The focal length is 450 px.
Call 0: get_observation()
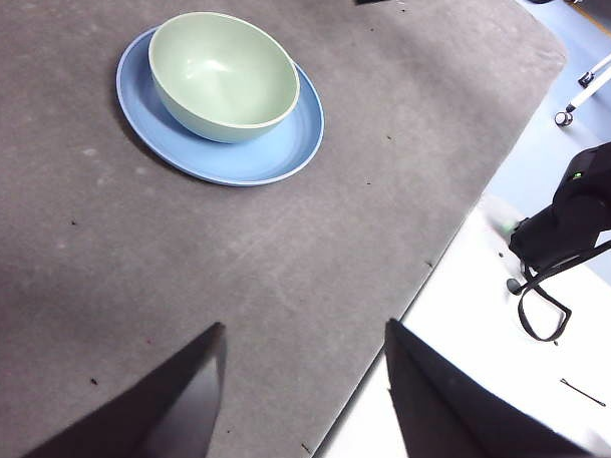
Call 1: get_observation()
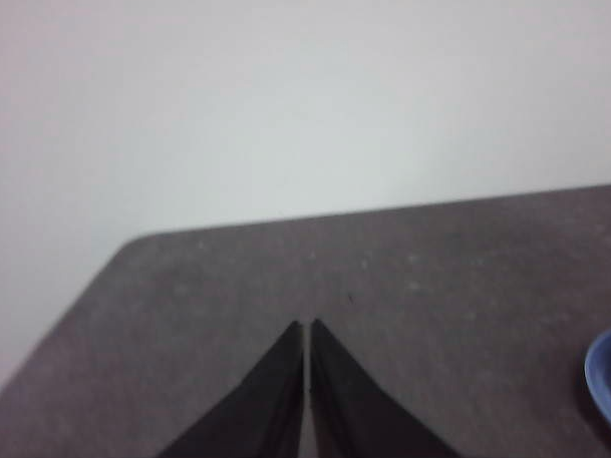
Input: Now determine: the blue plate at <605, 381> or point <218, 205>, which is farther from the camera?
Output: point <218, 205>
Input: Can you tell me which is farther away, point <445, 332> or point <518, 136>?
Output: point <518, 136>
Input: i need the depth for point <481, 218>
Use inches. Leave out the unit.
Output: 27.4
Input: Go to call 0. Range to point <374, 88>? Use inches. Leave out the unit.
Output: 22.4
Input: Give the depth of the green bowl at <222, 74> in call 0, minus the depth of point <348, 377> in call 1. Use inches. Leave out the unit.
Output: 15.1
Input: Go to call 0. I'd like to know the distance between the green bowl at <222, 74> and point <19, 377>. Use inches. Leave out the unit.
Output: 12.8
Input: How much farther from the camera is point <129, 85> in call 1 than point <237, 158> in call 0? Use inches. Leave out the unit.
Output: 9.1
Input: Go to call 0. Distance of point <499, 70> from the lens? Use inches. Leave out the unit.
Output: 27.5
